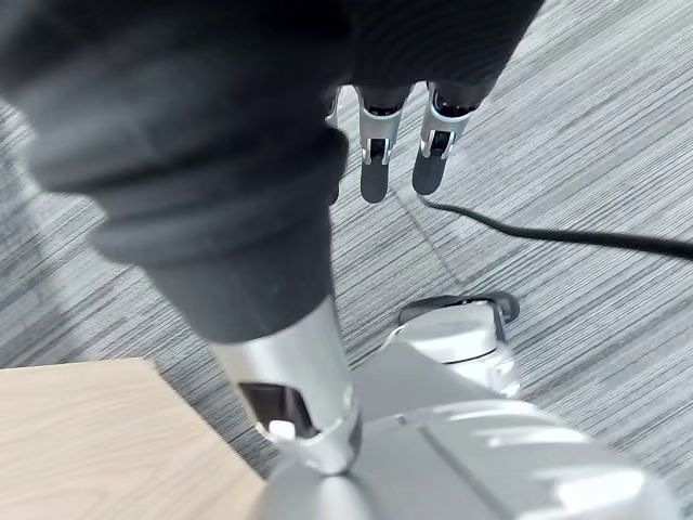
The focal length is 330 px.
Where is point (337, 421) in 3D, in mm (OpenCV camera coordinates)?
(0, 35, 77)

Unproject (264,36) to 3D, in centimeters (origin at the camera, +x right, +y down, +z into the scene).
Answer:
(-0.9, -3.1, 4.3)

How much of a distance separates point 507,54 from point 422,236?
53.3 centimetres

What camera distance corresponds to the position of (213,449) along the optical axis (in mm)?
577

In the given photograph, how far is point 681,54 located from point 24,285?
140.3 cm

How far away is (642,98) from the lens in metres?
0.553

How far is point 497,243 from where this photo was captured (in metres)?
0.572

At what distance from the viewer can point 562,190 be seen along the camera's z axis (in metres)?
0.560

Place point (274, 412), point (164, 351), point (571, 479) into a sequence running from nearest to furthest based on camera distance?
point (274, 412) < point (571, 479) < point (164, 351)

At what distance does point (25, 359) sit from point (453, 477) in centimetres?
95.2

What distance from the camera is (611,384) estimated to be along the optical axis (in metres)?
0.508

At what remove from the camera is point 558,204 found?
0.558 metres

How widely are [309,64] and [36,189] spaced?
3.438 ft

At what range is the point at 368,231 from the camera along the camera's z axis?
620 mm

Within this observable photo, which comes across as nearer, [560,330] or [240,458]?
[560,330]

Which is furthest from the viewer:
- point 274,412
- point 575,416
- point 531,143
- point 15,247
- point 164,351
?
point 15,247

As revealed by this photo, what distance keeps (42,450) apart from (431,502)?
0.471m

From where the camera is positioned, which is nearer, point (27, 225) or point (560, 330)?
point (560, 330)

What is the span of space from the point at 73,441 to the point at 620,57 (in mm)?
1039

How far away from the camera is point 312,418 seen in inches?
2.84

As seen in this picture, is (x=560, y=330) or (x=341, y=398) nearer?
(x=341, y=398)

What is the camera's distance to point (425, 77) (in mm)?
77

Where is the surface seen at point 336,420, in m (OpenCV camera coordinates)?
(0.000, 0.035, 0.077)
